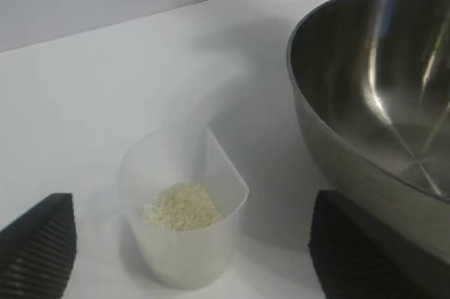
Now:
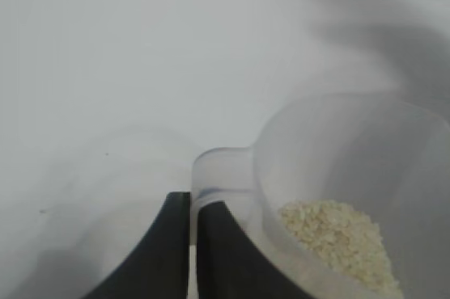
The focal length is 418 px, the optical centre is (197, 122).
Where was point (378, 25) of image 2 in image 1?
[231, 27]
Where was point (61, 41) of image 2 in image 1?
out of view
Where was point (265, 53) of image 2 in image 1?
[148, 76]
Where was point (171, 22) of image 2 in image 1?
[76, 69]
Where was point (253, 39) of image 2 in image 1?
[139, 66]
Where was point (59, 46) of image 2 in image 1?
out of view
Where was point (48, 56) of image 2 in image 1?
out of view
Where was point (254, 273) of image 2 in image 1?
on the gripper
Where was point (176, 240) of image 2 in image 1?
on the gripper
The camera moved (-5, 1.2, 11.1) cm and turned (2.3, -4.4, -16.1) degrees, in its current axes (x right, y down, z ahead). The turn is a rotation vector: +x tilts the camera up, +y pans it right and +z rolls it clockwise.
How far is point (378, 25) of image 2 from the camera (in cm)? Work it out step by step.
Match in image 1: (231, 27)
Lens distortion: small
Corrected for the turn = (231, 27) rotated by (-2.3, 4.4, 16.1) degrees = (286, 61)
Shift in x = 286 - 378 = -92 px
Pixels from centre = 286 - 197 = 89 px
Depth = (focal length * move right - pixels from centre * move ahead) / shift = (418 * (-5) - 89 * 11.1) / (-92) = (-2090 - 987.9) / (-92) = -3077.9 / (-92) = 33.5 cm
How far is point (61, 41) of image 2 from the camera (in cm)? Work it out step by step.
Match in image 1: out of view, so can't triangulate
Depth by eye ~ 26.9 cm
